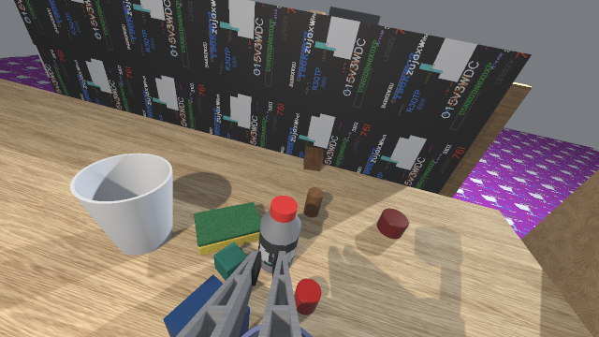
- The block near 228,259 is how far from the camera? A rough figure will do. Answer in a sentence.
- From the lens, the block near 228,259 is about 26 cm away.
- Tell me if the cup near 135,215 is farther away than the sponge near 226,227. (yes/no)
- No
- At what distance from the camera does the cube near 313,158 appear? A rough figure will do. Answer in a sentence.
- The cube near 313,158 lies at roughly 47 cm from the camera.
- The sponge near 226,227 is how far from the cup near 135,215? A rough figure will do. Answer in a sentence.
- Taking depth into account, the cup near 135,215 and the sponge near 226,227 are 11 cm apart.
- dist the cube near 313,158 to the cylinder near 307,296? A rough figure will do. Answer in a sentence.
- The segment joining the cube near 313,158 and the cylinder near 307,296 has a length of 28 cm.
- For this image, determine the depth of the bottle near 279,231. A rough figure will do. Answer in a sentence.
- The bottle near 279,231 appears at a camera distance of 25 cm.
